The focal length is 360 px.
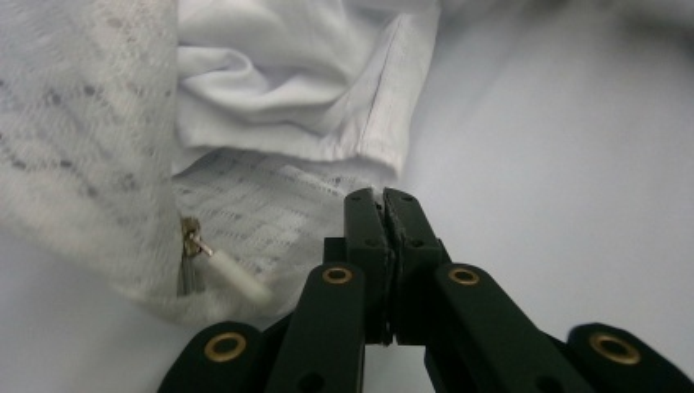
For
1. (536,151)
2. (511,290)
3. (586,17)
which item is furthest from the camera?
(586,17)

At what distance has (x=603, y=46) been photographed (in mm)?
199

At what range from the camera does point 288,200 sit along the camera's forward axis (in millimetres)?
112

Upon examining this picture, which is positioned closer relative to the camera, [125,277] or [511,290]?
[125,277]

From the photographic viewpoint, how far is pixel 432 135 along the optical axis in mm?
151

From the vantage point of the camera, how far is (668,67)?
0.200m

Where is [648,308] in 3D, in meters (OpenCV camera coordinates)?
(0.114, 0.042, 0.133)

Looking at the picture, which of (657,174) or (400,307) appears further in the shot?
(657,174)

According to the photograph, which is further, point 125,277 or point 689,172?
point 689,172

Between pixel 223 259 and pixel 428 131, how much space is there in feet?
0.325

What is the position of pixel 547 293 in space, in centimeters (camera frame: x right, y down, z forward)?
(7.3, 3.5, 12.8)

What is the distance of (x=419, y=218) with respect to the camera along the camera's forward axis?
8.7 centimetres

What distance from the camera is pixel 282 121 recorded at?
0.389 ft

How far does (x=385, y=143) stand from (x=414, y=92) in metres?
0.035

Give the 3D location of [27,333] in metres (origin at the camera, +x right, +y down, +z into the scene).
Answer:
(-0.091, 0.039, 0.100)

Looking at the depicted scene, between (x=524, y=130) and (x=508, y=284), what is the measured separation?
0.074 meters

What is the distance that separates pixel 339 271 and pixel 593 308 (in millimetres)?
111

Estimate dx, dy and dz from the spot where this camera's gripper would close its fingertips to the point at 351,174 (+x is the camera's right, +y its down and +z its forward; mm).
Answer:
(-8, -15, 8)

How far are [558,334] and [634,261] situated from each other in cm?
5.1

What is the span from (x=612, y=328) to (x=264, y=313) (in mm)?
75

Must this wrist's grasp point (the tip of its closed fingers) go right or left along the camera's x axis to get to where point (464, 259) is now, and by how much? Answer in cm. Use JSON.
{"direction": "right", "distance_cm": 3.2}

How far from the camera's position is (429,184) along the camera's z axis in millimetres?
140

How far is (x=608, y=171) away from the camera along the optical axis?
159 mm

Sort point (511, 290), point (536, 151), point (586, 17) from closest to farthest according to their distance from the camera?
point (511, 290) < point (536, 151) < point (586, 17)

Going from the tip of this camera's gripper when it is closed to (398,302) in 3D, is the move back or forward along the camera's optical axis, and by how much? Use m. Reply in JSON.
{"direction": "back", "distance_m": 0.037}

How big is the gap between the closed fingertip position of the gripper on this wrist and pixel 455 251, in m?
0.036

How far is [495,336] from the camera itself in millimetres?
55
